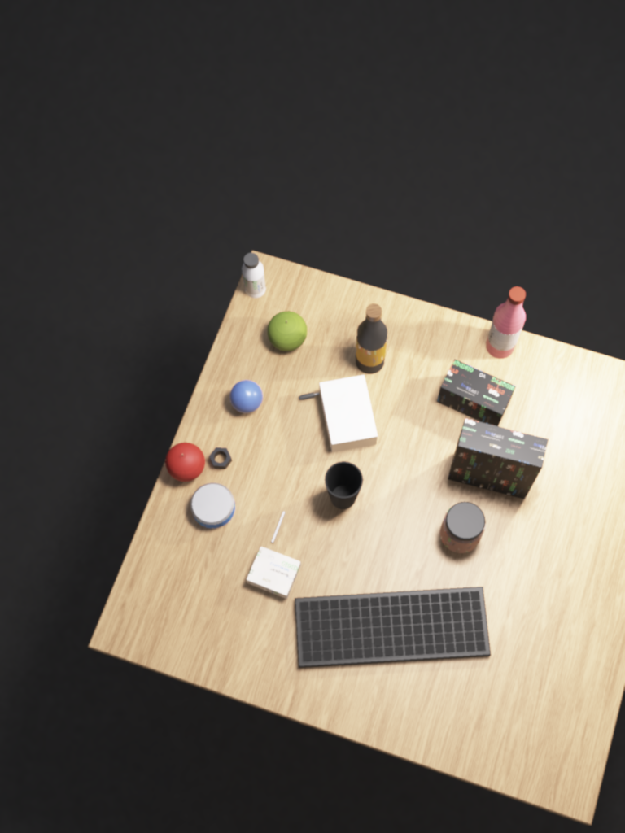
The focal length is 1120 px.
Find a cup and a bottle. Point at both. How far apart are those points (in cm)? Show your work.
Cup: at (343, 484), depth ≈ 220.1 cm
Bottle: at (371, 341), depth ≈ 215.6 cm
Gap in the image plane ≈ 28.4 cm
Depth gap = 220.1 - 215.6 = 4.5 cm
Straight-line distance = √(gap in the image plane² + depth gap²) = √(28.4² + 4.5²) = 28.8 cm
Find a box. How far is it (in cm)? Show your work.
Position in the image: (347, 413)
Opposite edges: (341, 379), (355, 447)
Apparent span = √((355 - 341)² + (447 - 379)²) = 69 px
Actual span ≈ 14.1 cm
Distance = focal length × actual span / apparent span = 1120 × 14.1 / 69 = 228.9 cm
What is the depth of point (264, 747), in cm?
281.4
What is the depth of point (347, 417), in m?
2.207
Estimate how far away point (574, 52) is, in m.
3.570
